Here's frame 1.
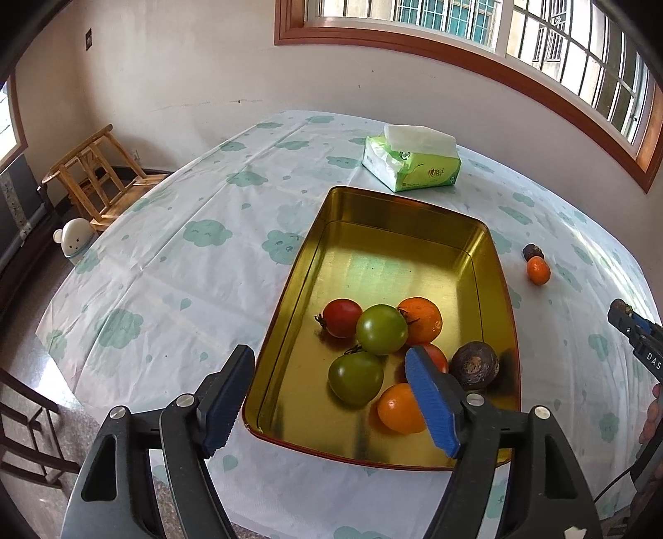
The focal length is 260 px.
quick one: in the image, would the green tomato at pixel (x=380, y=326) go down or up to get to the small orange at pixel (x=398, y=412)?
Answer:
down
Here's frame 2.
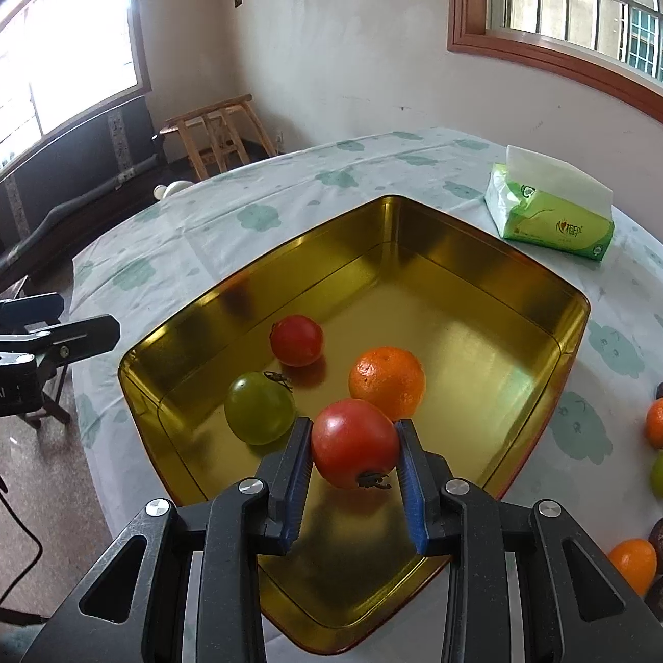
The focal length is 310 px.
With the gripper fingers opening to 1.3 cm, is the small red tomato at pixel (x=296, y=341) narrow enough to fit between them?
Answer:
no
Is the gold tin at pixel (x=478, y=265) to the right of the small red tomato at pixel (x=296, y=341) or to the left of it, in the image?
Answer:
right
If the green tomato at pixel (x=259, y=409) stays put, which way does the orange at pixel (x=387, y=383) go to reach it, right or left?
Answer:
left
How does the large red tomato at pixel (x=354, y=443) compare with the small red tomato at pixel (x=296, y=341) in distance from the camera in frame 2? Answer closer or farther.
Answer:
closer
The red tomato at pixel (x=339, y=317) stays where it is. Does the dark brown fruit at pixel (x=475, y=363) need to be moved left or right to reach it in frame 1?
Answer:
left
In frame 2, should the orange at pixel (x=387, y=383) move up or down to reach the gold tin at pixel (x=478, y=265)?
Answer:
up
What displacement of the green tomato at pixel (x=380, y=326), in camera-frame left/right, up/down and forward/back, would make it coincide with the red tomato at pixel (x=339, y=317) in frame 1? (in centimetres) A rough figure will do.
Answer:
3 to the left, 0 up, 2 forward
